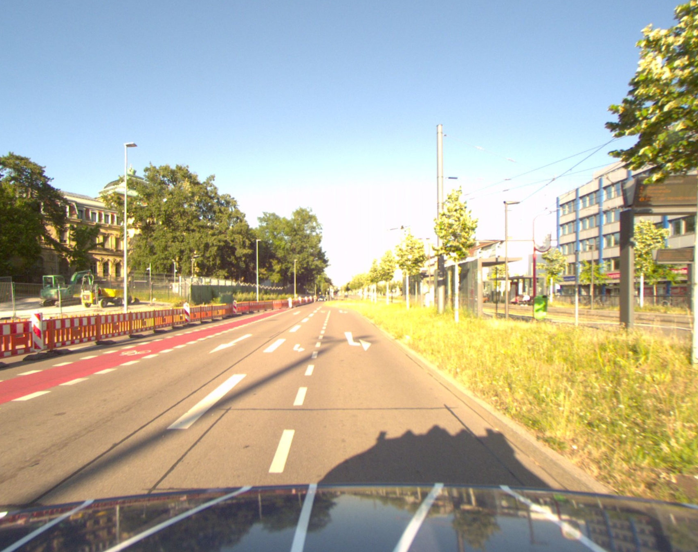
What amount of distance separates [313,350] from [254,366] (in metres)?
2.69

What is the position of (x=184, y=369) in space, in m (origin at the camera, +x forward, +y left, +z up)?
(8.35, 3.92, -2.22)

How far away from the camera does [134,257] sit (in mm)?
63169

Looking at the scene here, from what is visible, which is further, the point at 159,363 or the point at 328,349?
the point at 328,349

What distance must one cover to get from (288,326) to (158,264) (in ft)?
166

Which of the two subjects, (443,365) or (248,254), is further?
(248,254)

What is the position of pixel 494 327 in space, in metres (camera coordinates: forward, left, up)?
(12.95, -4.78, -1.75)

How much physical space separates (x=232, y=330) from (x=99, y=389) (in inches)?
438

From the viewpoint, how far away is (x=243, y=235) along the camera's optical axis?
6154 cm

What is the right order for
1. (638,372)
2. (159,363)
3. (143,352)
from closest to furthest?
(638,372) → (159,363) → (143,352)

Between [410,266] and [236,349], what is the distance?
632 inches

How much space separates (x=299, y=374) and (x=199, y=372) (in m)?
2.33

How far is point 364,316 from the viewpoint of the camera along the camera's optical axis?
78.7ft

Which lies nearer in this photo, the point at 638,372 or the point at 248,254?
the point at 638,372

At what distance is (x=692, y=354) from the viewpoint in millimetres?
5508

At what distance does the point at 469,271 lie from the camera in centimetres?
1793

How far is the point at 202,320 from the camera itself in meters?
23.2

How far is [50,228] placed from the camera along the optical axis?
64.8 m

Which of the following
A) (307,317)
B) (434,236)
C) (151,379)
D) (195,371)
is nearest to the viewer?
(151,379)

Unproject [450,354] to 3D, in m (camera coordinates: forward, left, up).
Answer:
(9.02, -2.34, -1.88)

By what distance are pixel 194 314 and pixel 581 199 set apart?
61.5 meters

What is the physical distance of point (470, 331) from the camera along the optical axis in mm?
12749

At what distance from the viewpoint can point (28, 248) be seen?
3387cm
